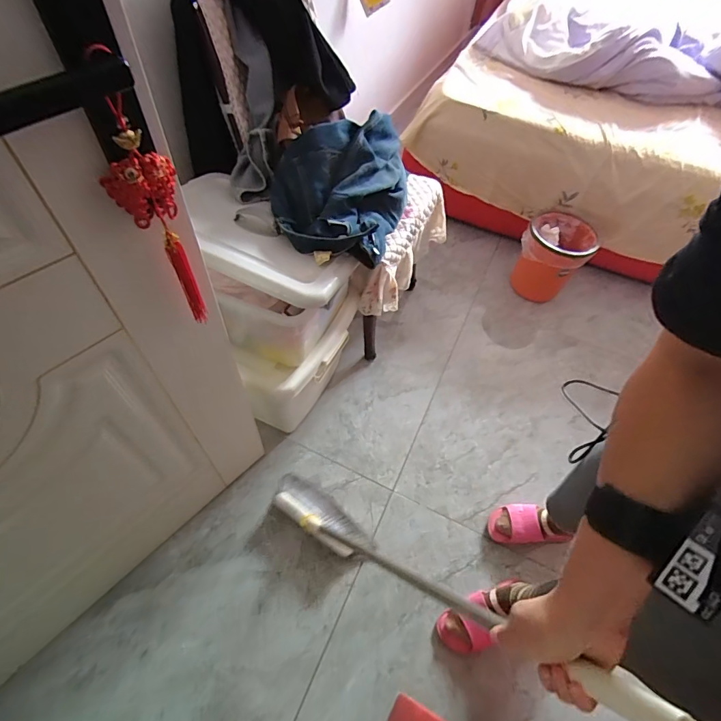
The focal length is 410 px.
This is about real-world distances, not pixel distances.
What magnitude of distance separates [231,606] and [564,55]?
204.0 centimetres

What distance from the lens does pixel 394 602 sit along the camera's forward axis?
37.98 inches

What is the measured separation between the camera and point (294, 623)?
91.3 centimetres

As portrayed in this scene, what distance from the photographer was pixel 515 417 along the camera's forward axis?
4.113ft

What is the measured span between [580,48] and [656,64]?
265 millimetres

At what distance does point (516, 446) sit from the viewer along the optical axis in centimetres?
119.4

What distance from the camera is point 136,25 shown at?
803 mm

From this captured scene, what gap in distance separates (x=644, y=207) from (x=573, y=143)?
333 millimetres

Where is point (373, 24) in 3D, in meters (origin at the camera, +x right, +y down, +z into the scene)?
(0.047, -1.246, 1.504)

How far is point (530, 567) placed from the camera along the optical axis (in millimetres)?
1014

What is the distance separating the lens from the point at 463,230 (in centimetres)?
173.9

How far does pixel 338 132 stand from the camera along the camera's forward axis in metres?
0.859

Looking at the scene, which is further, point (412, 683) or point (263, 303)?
point (412, 683)

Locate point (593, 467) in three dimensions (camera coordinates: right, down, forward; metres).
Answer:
(0.343, 0.157, 0.597)

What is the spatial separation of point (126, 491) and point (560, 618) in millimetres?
752

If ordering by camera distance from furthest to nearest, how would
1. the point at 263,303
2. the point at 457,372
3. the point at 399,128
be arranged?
the point at 399,128 → the point at 457,372 → the point at 263,303

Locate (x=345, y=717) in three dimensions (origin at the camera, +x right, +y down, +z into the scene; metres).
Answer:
(-0.031, 0.731, 0.830)

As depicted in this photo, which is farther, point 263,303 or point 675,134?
point 675,134

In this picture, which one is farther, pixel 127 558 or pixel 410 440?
pixel 410 440

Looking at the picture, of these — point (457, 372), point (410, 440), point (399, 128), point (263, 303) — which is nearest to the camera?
point (263, 303)

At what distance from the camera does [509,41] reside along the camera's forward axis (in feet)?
5.343

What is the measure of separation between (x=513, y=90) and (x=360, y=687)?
6.209ft

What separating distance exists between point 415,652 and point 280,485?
493 millimetres
